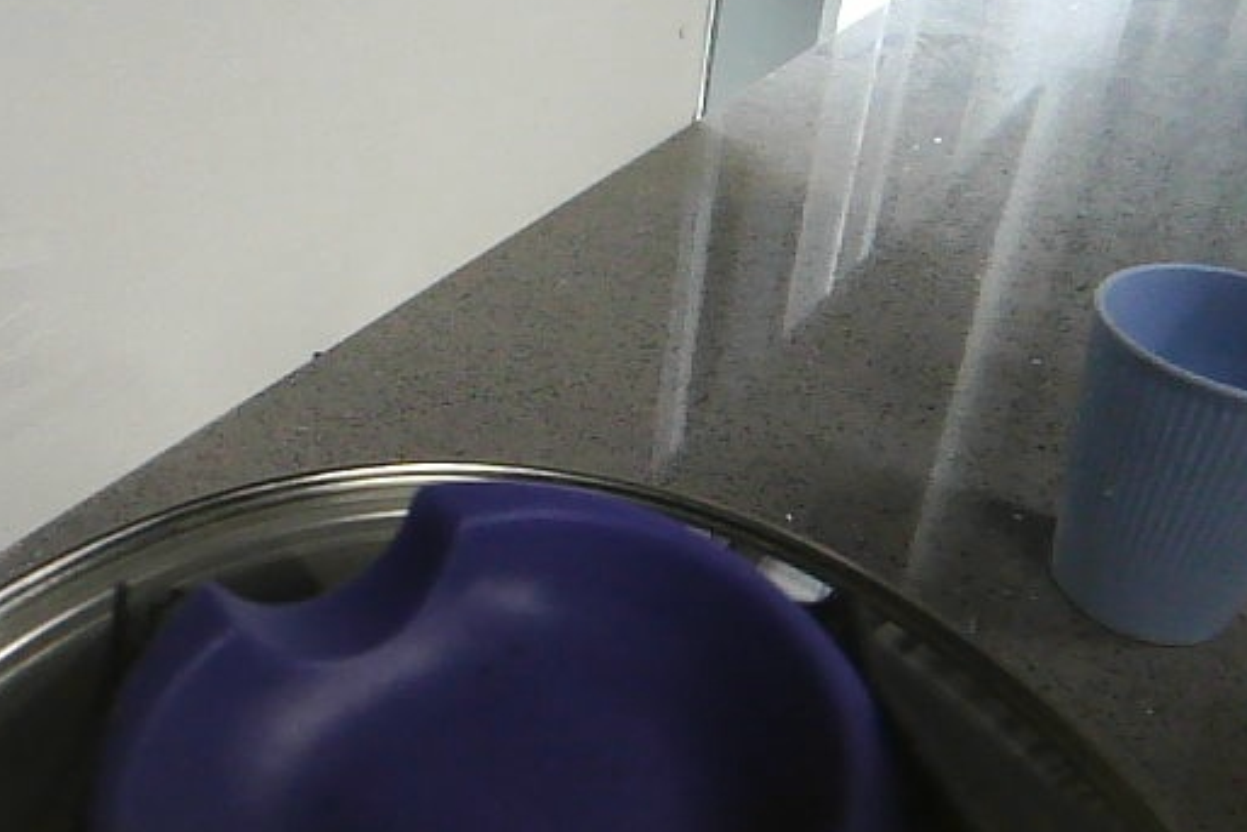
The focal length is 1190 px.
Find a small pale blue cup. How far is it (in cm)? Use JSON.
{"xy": [1165, 508], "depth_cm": 36.9}
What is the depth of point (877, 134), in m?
0.767
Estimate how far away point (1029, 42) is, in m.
0.928
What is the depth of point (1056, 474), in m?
0.477
